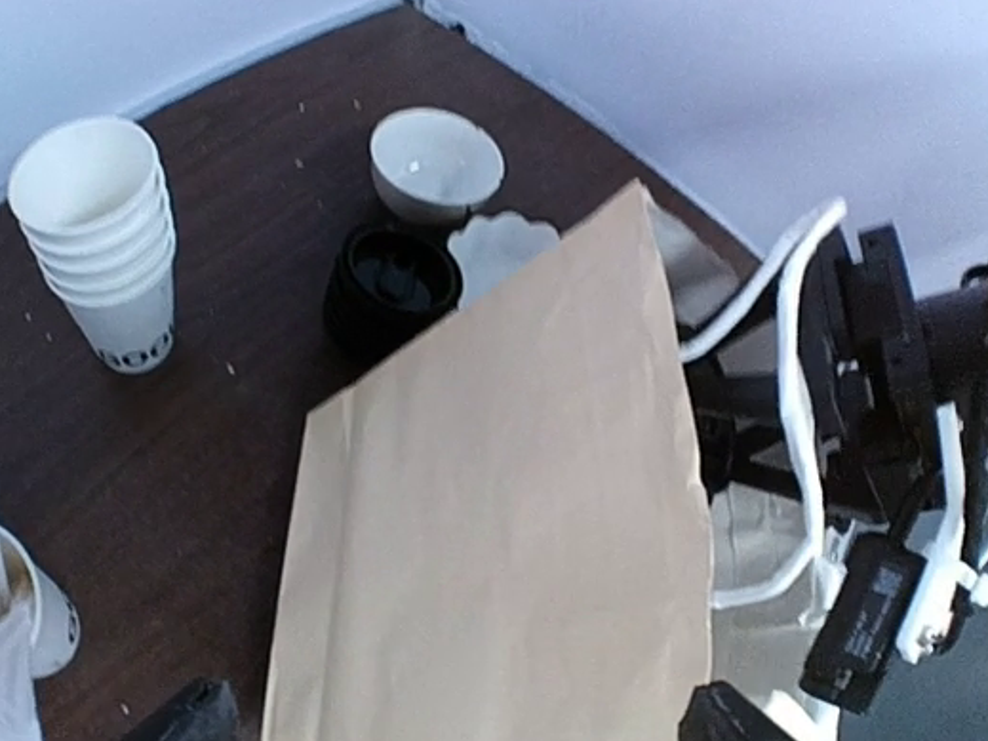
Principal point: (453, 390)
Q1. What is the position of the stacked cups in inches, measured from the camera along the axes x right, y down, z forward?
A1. [-7.3, -3.1, 11.6]

